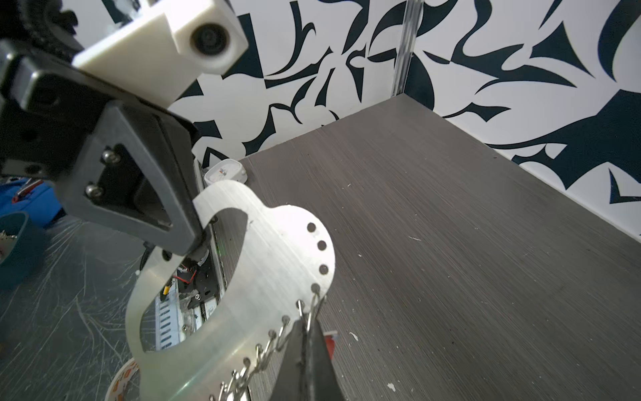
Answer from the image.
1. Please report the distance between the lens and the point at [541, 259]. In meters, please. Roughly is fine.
around 0.40 m
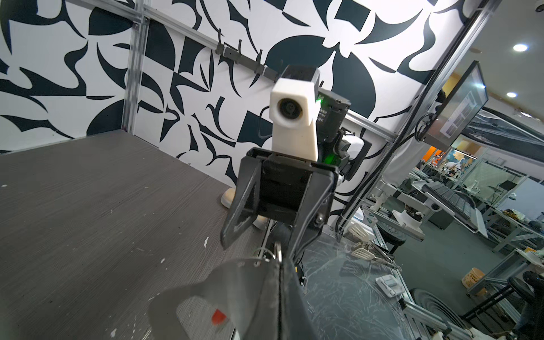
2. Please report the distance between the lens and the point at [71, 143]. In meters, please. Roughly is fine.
around 0.62 m
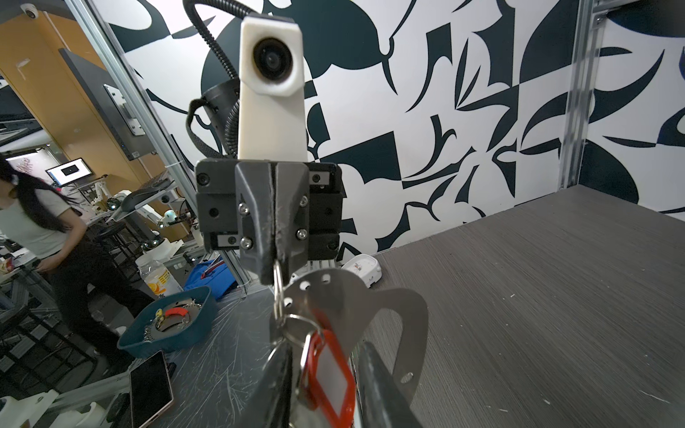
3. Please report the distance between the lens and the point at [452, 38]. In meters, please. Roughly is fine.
around 0.55 m
